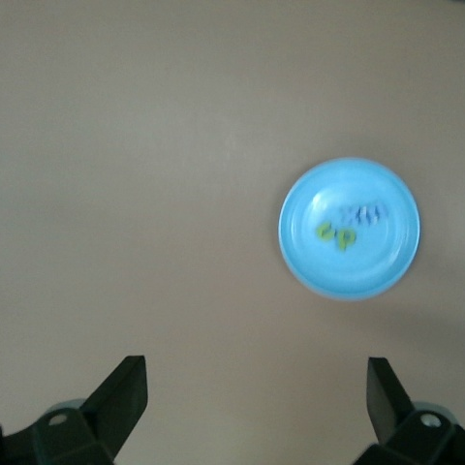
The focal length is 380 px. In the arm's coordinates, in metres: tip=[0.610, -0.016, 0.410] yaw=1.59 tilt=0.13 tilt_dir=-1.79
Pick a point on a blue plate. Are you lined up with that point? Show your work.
Blue plate: at (349, 218)
Going straight down, the gripper lands at: (308, 262)
Offset right in the image ≈ 0.061 m
Offset up in the image ≈ 0.065 m
Image right, in the arm's axes = (cos(yaw), sin(yaw)) = (cos(1.59), sin(1.59)) = (-0.019, 1.000)
Image up, in the arm's axes = (-sin(yaw), cos(yaw)) = (-1.000, -0.019)
Move = offset right * image right + offset up * image up = 0.061 * (-0.019, 1.000) + 0.065 * (-1.000, -0.019) = (-0.066, 0.060) m
Goal = tip + move = (0.610, -0.016) + (-0.066, 0.060) = (0.544, 0.044) m
Length of the move = sqrt((-0.066)^2 + 0.060^2) = 0.089 m
Lined up (within 0.02 m)? 0.089 >= 0.02, so no
